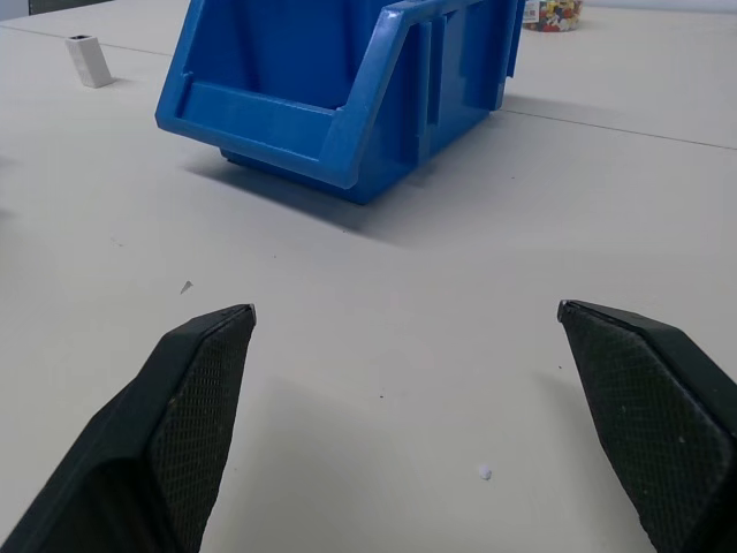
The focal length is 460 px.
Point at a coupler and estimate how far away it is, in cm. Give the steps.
Location: (89, 59)
Opposite edges: (75, 67), (103, 55)
Apparent size = sqrt((103 - 75)**2 + (67 - 55)**2) = 30 px
True size ~ 2.3 cm
Depth = focal length * true size / apparent size = 460 * 2.3 / 30 = 35.3 cm
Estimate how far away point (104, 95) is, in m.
0.35
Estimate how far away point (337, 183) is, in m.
0.17
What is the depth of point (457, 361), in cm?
13.7
